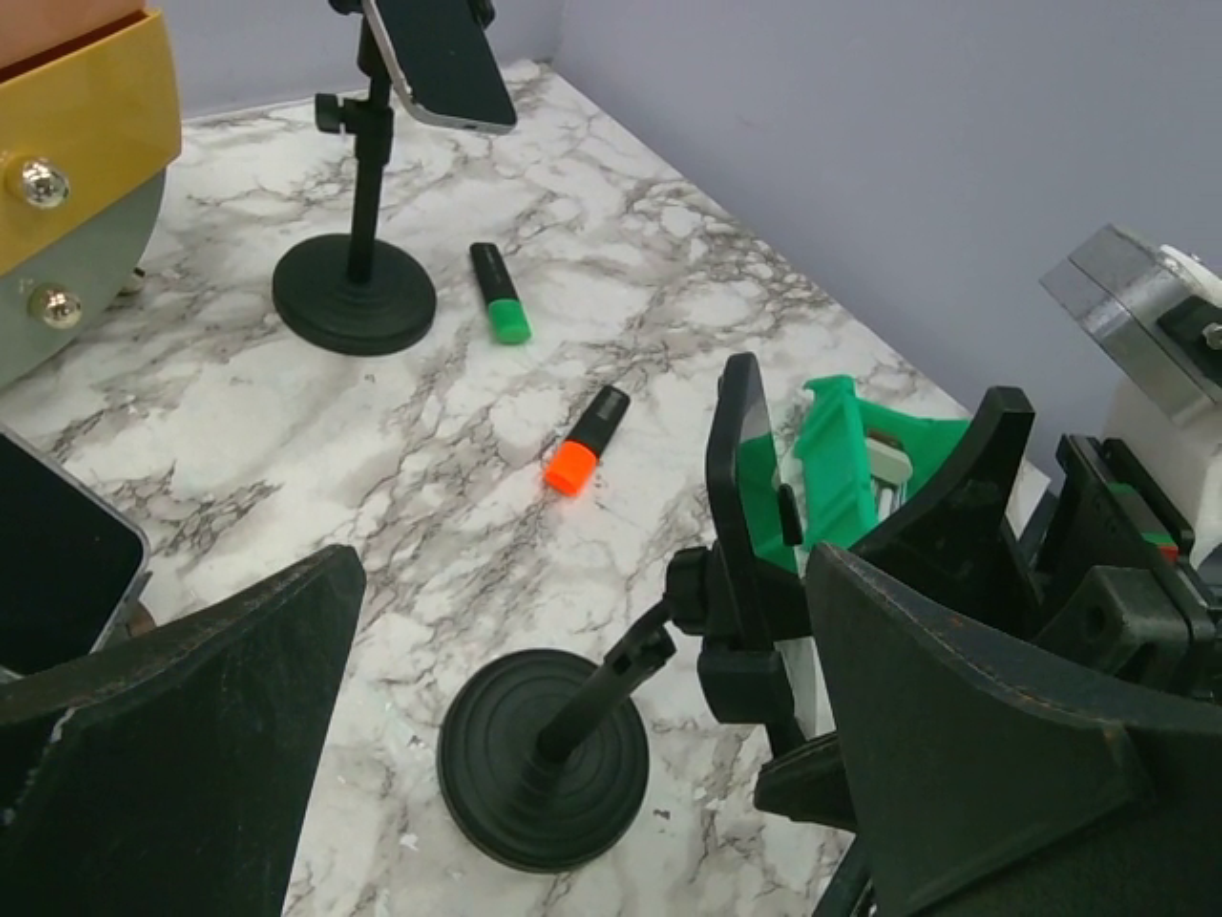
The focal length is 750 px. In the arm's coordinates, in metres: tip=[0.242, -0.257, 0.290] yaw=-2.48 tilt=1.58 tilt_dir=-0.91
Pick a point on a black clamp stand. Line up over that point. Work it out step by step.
Black clamp stand: pixel (354, 295)
Where the gripper would land: (415, 868)
Offset right in the picture ≈ -0.104 m
Offset up in the picture ≈ 0.346 m
Picture right, in the arm's axes = (cos(yaw), sin(yaw)) = (cos(-2.48), sin(-2.48)) = (-0.789, -0.614)
Picture up, in the arm's axes = (-sin(yaw), cos(yaw)) = (0.614, -0.789)
Move = offset right × picture right + offset up × picture up = -0.104 × (-0.789, -0.614) + 0.346 × (0.614, -0.789) = (0.294, -0.209) m
Target = tip + move = (0.242, -0.257) + (0.294, -0.209) = (0.536, -0.466) m
Length of the move = √(0.294² + (-0.209)²) = 0.361 m
Lined up to begin with (within 0.02 m)? 0.361 ≥ 0.02, so no
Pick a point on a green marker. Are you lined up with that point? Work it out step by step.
Green marker: pixel (506, 314)
Where the gripper would land: (415, 868)
Offset right in the picture ≈ 0.003 m
Offset up in the picture ≈ 0.372 m
Picture right, in the arm's axes = (cos(yaw), sin(yaw)) = (cos(-2.48), sin(-2.48)) = (-0.789, -0.614)
Picture up, in the arm's axes = (-sin(yaw), cos(yaw)) = (0.614, -0.789)
Move = offset right × picture right + offset up × picture up = 0.003 × (-0.789, -0.614) + 0.372 × (0.614, -0.789) = (0.226, -0.295) m
Target = tip + move = (0.242, -0.257) + (0.226, -0.295) = (0.468, -0.552) m
Length of the move = √(0.226² + (-0.295)²) = 0.372 m
Lined up (within 0.02 m)? 0.372 ≥ 0.02, so no
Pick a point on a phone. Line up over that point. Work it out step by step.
Phone: pixel (434, 48)
Where the gripper would land: (415, 868)
Offset right in the picture ≈ -0.071 m (as if seen from straight overhead; perspective puts the point's pixel right of the landing spot)
Offset up in the picture ≈ 0.306 m
Picture right, in the arm's axes = (cos(yaw), sin(yaw)) = (cos(-2.48), sin(-2.48)) = (-0.789, -0.614)
Picture up, in the arm's axes = (-sin(yaw), cos(yaw)) = (0.614, -0.789)
Move = offset right × picture right + offset up × picture up = -0.071 × (-0.789, -0.614) + 0.306 × (0.614, -0.789) = (0.244, -0.198) m
Target = tip + move = (0.242, -0.257) + (0.244, -0.198) = (0.486, -0.455) m
Length of the move = √(0.244² + (-0.198)²) = 0.314 m
Lined up to begin with (within 0.02 m)? 0.314 ≥ 0.02, so no
